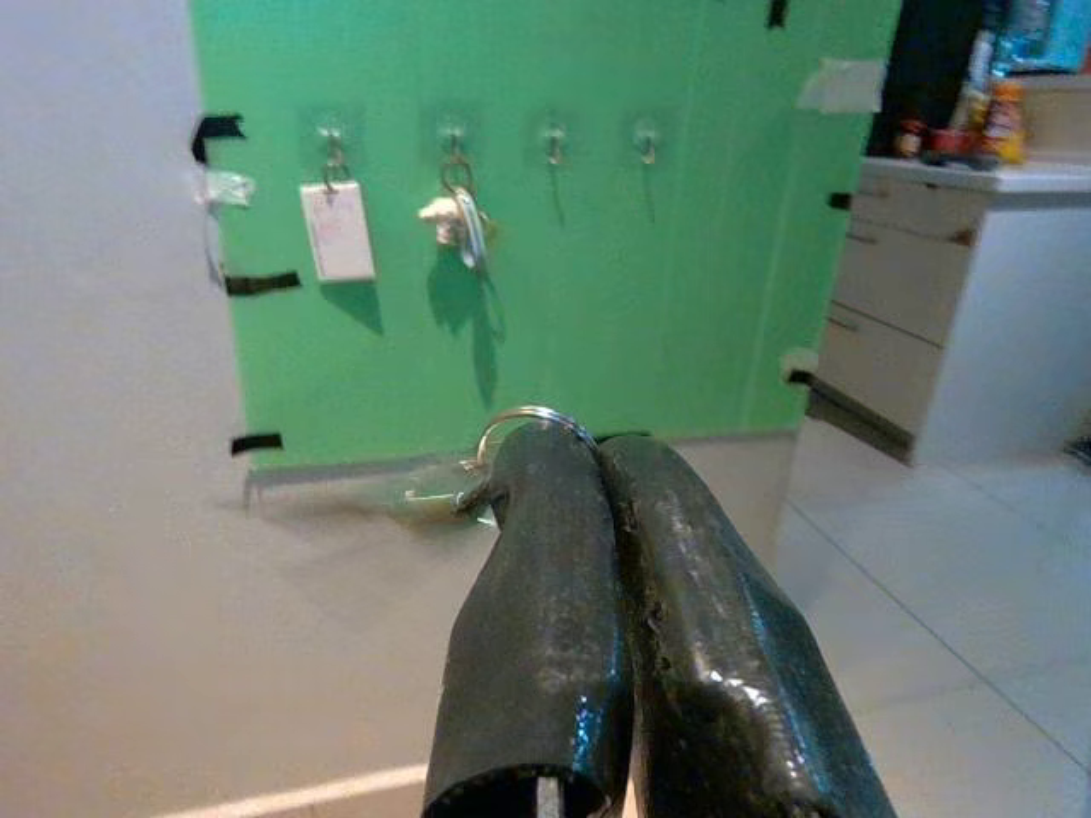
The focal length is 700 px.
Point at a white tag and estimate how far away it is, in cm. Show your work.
Position in the image: (334, 217)
Opposite edges: (330, 191), (346, 280)
Apparent span = √((346 - 330)² + (280 - 191)²) = 90 px
Real span ≈ 6.9 cm
Depth = focal length × real span / apparent span = 700 × 6.9 / 90 = 53.7 cm
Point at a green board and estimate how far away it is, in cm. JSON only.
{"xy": [645, 297], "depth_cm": 64.4}
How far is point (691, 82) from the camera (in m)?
0.58
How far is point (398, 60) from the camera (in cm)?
51.8
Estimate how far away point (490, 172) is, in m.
0.56
